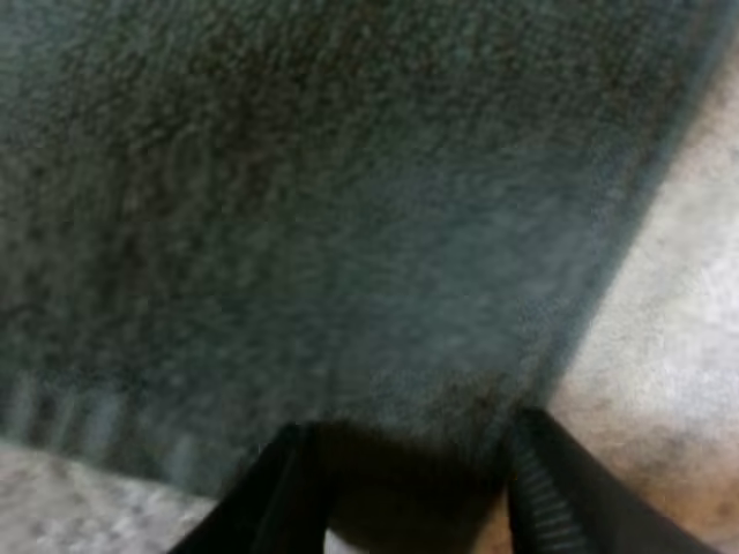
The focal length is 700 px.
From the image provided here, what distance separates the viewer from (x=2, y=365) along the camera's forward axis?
0.360 ft

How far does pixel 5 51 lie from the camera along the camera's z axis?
0.344ft
